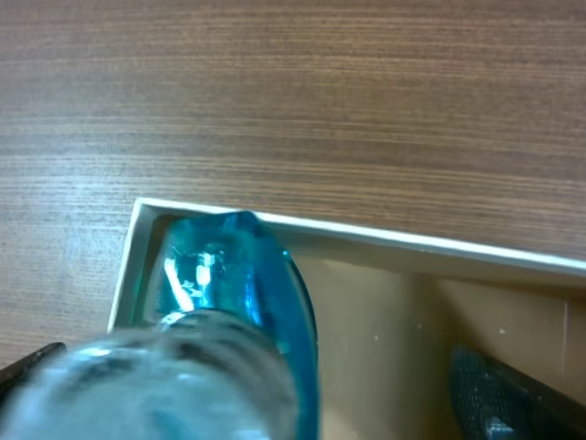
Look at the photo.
Find the depth of the spot at (150, 97).
a: 24.2 cm b: 45.1 cm
a
Find the depth of the spot at (44, 21).
a: 15.2 cm b: 43.3 cm c: 25.6 cm
c
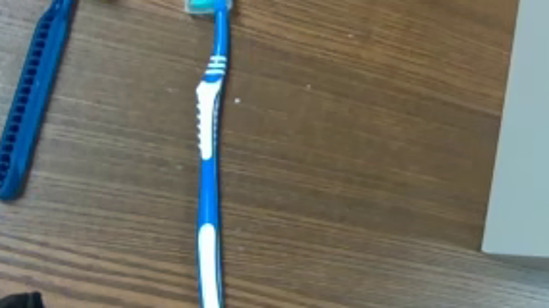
Find the depth of the spot at (166, 228).
a: 64.9 cm b: 30.3 cm
b
Find the depth of the spot at (503, 129).
a: 33.7 cm b: 17.9 cm
a
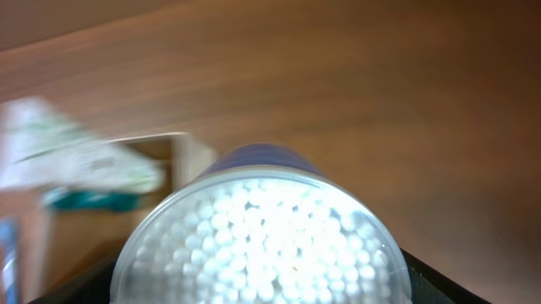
Find the depth of the spot at (389, 38).
a: 21.7 cm b: 40.1 cm
b
Find the depth of the spot at (354, 99).
a: 68.7 cm b: 38.9 cm
b
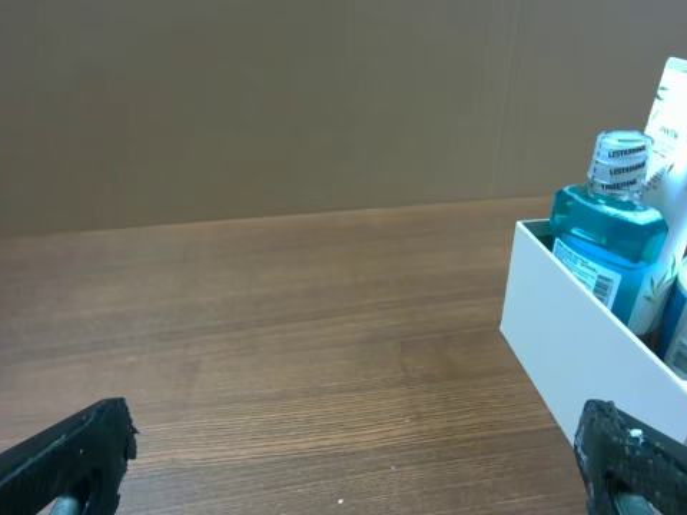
Find the depth of the spot at (106, 45).
a: 50.1 cm b: 22.9 cm
a
Find the depth of the spot at (666, 211).
a: 6.7 cm b: 27.6 cm c: 55.9 cm d: 13.6 cm
b
